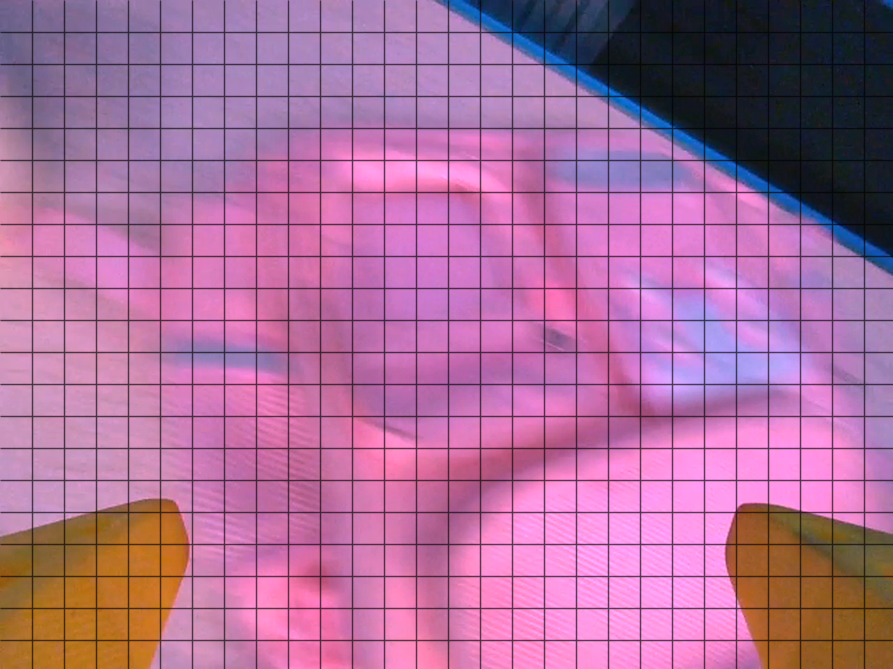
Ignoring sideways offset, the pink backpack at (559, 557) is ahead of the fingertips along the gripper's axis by 3.1 inches.
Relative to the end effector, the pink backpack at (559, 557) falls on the right.
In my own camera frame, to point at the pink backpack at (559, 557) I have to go down.
